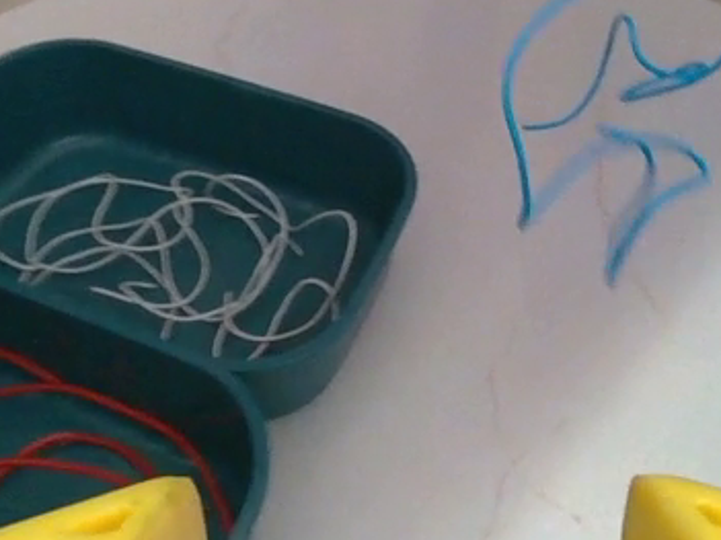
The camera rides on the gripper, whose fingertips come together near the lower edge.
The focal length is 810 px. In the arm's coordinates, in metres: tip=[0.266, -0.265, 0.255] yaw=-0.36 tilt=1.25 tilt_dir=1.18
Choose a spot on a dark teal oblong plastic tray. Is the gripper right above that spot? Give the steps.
Dark teal oblong plastic tray: pixel (54, 116)
Where the gripper would land: below the picture
Offset right in the picture ≈ -0.187 m
Offset up in the picture ≈ 0.331 m
Picture right, in the arm's axes = (cos(yaw), sin(yaw)) = (cos(-0.36), sin(-0.36)) = (0.936, -0.352)
Picture up, in the arm's axes = (-sin(yaw), cos(yaw)) = (0.352, 0.936)
Move = offset right × picture right + offset up × picture up = -0.187 × (0.936, -0.352) + 0.331 × (0.352, 0.936) = (-0.059, 0.376) m
New position = tip + move = (0.266, -0.265) + (-0.059, 0.376) = (0.207, 0.111) m
Length of the move = √((-0.059)² + 0.376²) = 0.381 m
Lined up (within 0.02 m)? 0.381 ≥ 0.02, so no
